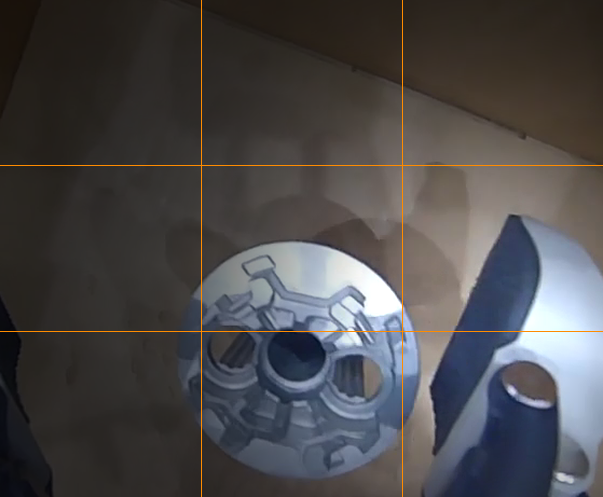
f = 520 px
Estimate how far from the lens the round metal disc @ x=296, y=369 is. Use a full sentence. The camera is separated from the round metal disc @ x=296, y=369 by 12 cm.
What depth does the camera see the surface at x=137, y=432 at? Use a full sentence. Relative to the camera, the surface at x=137, y=432 sits at a depth of 19 cm.
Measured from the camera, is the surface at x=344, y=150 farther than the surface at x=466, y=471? yes
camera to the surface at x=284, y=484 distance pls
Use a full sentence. The estimated depth of the surface at x=284, y=484 from the camera is 19 cm.
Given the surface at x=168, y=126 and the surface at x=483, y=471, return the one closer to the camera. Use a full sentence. Out of the surface at x=168, y=126 and the surface at x=483, y=471, closest to the camera is the surface at x=483, y=471.
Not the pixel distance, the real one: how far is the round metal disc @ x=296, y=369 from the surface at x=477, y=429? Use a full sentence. The straight-line distance between the round metal disc @ x=296, y=369 and the surface at x=477, y=429 is 5 cm.
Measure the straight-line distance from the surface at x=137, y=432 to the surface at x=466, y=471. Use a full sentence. Measured point to point, the surface at x=137, y=432 and the surface at x=466, y=471 are 15 cm apart.
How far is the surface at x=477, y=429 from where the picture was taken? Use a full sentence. The surface at x=477, y=429 has a depth from the camera of 8 cm.
